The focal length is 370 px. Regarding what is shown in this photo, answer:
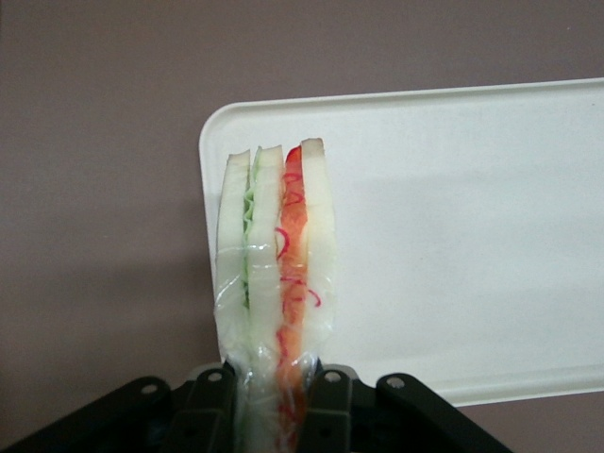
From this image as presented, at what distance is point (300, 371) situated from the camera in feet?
0.418

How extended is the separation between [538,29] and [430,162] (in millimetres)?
145

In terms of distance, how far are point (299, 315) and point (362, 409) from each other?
41 mm

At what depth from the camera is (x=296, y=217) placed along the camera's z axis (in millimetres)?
158

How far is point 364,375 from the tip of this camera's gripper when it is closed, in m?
0.181

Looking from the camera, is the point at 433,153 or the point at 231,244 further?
the point at 433,153

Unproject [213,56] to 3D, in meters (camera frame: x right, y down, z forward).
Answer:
(-0.074, -0.143, 0.297)

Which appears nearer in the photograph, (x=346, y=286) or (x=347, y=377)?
(x=347, y=377)

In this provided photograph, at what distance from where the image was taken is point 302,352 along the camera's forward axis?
0.131m

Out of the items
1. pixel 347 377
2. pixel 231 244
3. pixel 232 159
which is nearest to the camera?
pixel 347 377

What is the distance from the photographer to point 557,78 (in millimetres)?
311

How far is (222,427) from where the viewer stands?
9.8cm

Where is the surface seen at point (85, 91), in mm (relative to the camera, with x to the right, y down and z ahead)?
(-177, -114, 294)

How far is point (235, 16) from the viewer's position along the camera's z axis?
0.296 m

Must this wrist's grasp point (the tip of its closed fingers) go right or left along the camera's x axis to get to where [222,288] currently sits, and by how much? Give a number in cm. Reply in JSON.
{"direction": "left", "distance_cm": 2.1}

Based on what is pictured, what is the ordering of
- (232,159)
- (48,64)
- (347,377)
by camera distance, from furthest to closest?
(48,64) > (232,159) > (347,377)

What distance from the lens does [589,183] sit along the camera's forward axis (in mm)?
318

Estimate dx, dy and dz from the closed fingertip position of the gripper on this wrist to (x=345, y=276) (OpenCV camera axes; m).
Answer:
(0.047, -0.015, 0.147)

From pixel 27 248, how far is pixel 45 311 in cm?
5.4

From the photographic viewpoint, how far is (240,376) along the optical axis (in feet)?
0.427

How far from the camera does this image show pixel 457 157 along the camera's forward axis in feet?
1.016

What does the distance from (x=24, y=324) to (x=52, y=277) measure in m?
0.046

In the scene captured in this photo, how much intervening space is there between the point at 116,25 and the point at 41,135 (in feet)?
0.352

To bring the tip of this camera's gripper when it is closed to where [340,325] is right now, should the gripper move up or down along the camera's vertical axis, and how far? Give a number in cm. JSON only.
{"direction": "down", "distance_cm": 2.8}

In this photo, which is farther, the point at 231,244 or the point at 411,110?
the point at 411,110

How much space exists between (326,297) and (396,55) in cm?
24.7

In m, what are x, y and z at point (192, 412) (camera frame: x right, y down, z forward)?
(-0.029, 0.047, 0.094)
